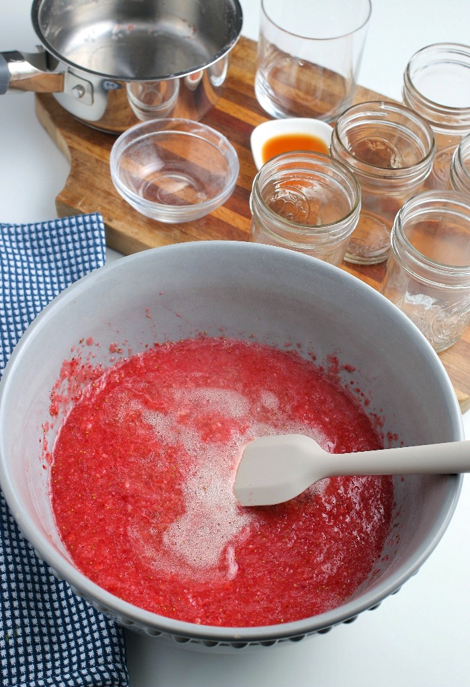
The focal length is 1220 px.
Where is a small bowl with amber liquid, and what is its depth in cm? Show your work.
Location: (289, 138)
Opposite edges: (251, 144), (332, 130)
Size in pixels = √((332 - 251)² + (144 - 130)²) = 82 px
Actual size ≈ 5.7 cm
Distance from the camera = focal length × actual size / size in pixels = 1220 × 5.7 / 82 = 84.8 cm
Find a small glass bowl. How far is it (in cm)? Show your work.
Location: (174, 168)
Opposite edges: (110, 163), (238, 175)
Size in pixels = √((238 - 110)² + (175 - 163)²) = 129 px
Actual size ≈ 8.8 cm
Distance from the camera = focal length × actual size / size in pixels = 1220 × 8.8 / 129 = 83.2 cm
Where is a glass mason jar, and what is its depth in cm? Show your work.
Location: (382, 168)
Opposite edges: (371, 263), (387, 102)
Size in pixels = √((387 - 371)² + (263 - 102)²) = 162 px
Actual size ≈ 10.7 cm
Distance from the camera = focal length × actual size / size in pixels = 1220 × 10.7 / 162 = 80.6 cm
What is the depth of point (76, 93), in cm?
81.7
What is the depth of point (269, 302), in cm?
71.2
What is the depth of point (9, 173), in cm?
85.4
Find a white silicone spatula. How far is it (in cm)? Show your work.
Location: (313, 463)
Opposite edges: (238, 473), (468, 455)
Size in pixels = √((468 - 238)² + (473 - 455)²) = 231 px
Actual size ≈ 12.3 cm
Distance from the camera = focal length × actual size / size in pixels = 1220 × 12.3 / 231 = 65.0 cm
